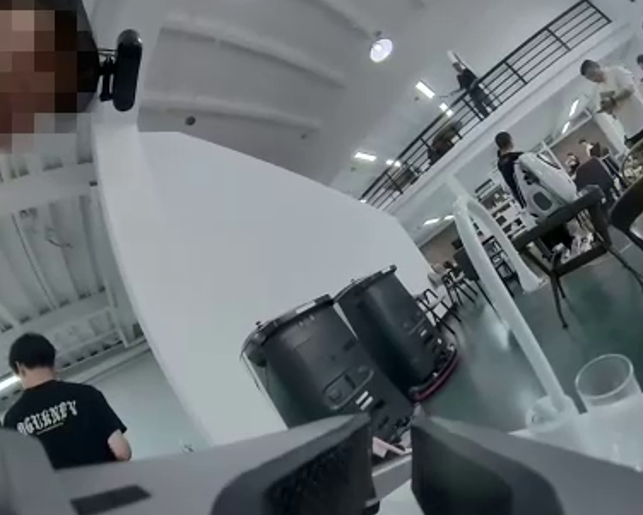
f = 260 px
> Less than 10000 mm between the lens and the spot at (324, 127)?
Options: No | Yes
Yes
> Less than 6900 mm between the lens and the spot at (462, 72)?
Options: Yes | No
Yes
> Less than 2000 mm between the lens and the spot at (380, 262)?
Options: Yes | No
No
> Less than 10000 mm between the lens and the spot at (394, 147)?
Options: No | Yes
Yes
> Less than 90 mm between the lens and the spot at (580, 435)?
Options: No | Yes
No
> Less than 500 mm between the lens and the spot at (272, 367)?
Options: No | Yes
No
